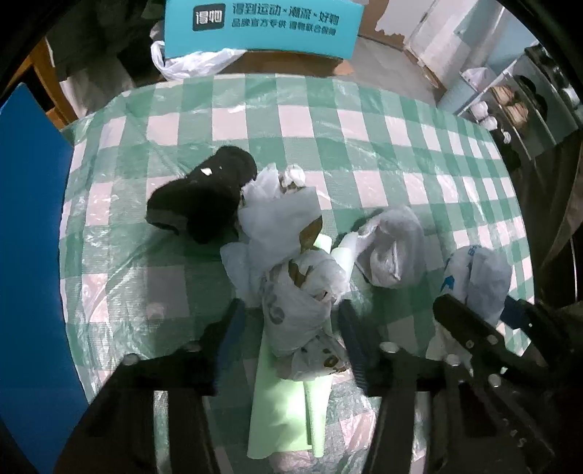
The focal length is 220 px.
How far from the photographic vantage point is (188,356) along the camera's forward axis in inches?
2.84

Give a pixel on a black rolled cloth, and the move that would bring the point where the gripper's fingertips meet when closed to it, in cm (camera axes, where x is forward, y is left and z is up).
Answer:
(208, 193), offset (-2.1, 4.3, 6.2)

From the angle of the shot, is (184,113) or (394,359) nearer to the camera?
(394,359)

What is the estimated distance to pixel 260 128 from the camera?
170mm

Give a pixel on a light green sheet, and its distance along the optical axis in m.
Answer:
[292, 412], 0.126 m

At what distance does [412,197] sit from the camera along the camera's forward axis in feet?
0.644

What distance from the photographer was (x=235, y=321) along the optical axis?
0.323ft

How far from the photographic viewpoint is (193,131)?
0.154 meters

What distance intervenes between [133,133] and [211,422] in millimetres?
231

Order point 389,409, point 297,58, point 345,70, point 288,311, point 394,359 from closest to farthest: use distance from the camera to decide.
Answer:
point 389,409, point 394,359, point 288,311, point 297,58, point 345,70

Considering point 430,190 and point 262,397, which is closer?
point 262,397

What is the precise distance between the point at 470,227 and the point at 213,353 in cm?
29.1

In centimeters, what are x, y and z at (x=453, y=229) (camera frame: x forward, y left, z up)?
(20.2, -18.4, 1.8)

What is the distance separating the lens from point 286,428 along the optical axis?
121 mm

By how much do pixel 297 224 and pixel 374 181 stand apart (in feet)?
0.384

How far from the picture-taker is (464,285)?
102 millimetres

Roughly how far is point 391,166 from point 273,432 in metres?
0.252

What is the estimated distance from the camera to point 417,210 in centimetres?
19.5

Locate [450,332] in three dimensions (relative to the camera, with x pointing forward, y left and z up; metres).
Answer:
(0.095, -0.090, -0.049)
